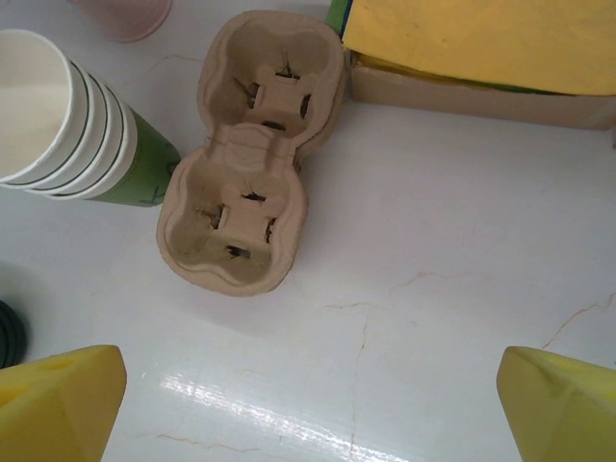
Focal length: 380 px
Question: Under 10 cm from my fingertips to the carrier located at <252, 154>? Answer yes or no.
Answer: No.

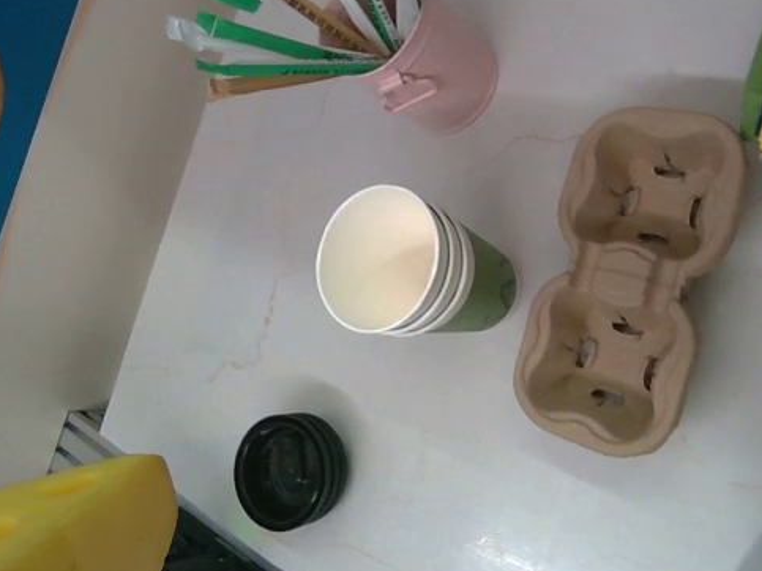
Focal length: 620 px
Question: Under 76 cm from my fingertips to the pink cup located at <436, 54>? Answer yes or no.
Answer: Yes.

